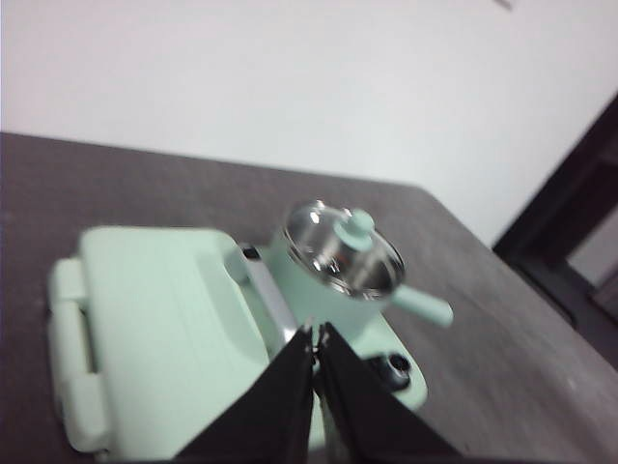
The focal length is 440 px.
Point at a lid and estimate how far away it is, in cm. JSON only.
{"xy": [338, 244], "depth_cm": 49.1}
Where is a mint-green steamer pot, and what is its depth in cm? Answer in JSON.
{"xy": [338, 273], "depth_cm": 48.7}
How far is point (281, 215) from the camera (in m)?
0.78
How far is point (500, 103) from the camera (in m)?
1.18
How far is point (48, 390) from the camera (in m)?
0.38
